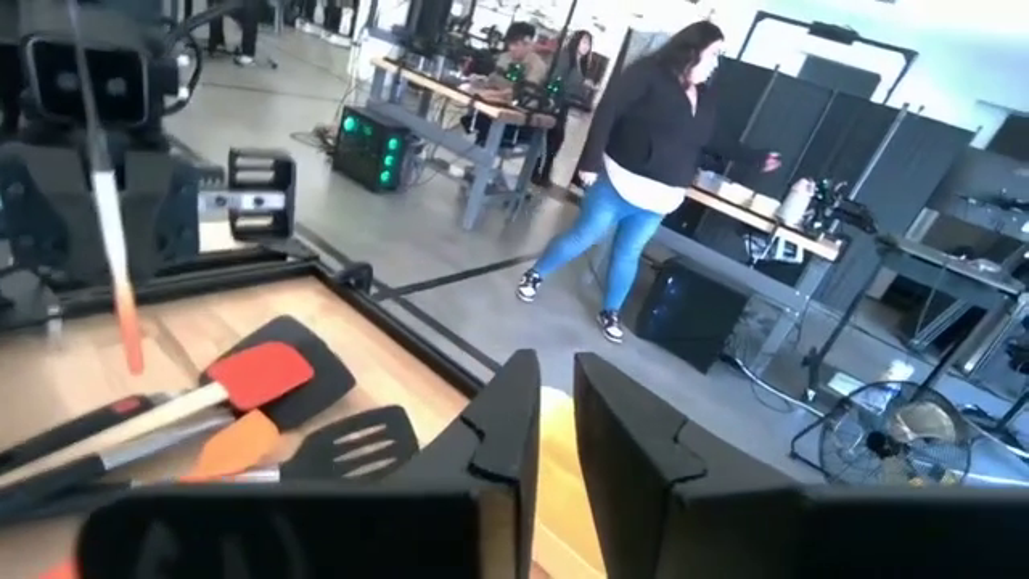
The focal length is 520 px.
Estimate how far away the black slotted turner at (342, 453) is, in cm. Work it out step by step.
Actual size ≈ 12.1 cm
Edge pixels: (280, 472), (414, 432)
Size in the image = √((414 − 280)² + (472 − 432)²) = 140 px
Distance from the camera = focal length × actual size ÷ size in the image = 520 × 12.1 ÷ 140 = 44.9 cm
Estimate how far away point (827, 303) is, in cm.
309.4
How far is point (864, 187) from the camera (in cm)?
329.8
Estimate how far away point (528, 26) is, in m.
3.870
